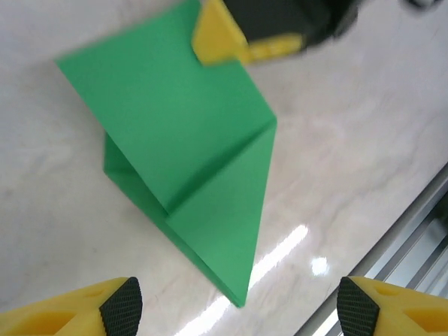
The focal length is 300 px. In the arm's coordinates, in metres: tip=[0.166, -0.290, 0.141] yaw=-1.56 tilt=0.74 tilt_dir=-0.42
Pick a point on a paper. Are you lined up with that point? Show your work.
Paper: pixel (188, 173)
Where the gripper would land if lowered straight down: (175, 265)
Offset right in the image ≈ 0.000 m
Offset up in the image ≈ 0.057 m
Image right, in the arm's axes = (cos(yaw), sin(yaw)) = (cos(-1.56), sin(-1.56)) = (0.011, -1.000)
Image up, in the arm's axes = (-sin(yaw), cos(yaw)) = (1.000, 0.011)
Move = offset right × image right + offset up × image up = 0.000 × (0.011, -1.000) + 0.057 × (1.000, 0.011) = (0.057, 0.001) m
New position = tip + move = (0.166, -0.290) + (0.057, 0.001) = (0.223, -0.289) m
Distance to move = √(0.057² + 0.001²) = 0.057 m
Lined up (within 0.02 m)? 0.057 ≥ 0.02, so no
